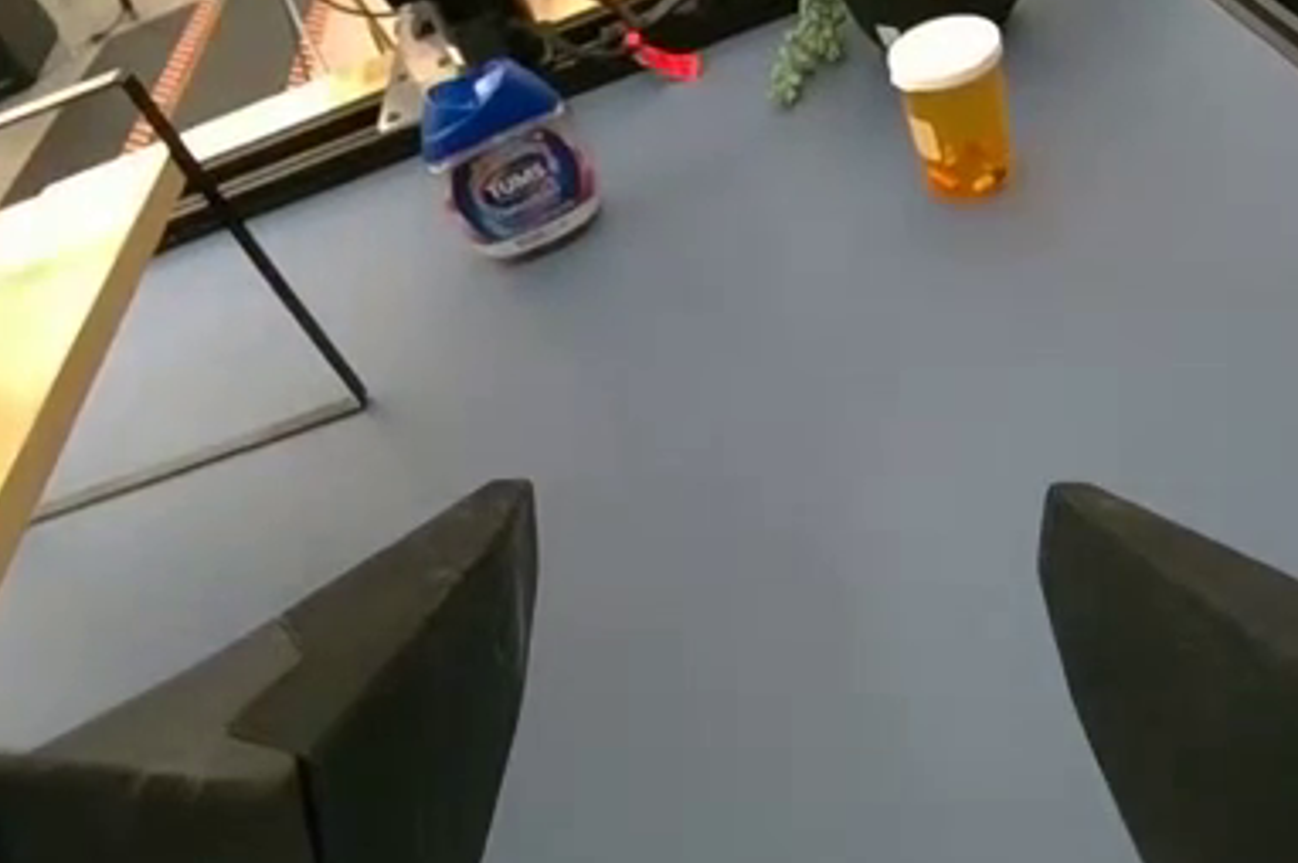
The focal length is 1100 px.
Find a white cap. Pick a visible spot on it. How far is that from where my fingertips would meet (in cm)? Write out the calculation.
Where the fingertips would meet: at (795, 529), depth ≈ 11.0 cm
White cap: at (942, 52), depth ≈ 44.8 cm
Forward = object depth - fingertip depth = 44.8 - 11.0 = 33.8 cm
Right of the fingertips ≈ 9.2 cm
Down from the fingertips ≈ -13.5 cm
Total distance = √(forward² + right² + down²) = √(33.8² + 9.2² + (-13.5)²) = 37.5 cm
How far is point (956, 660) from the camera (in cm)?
31.9
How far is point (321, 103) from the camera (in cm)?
74.5
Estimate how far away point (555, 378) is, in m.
0.47
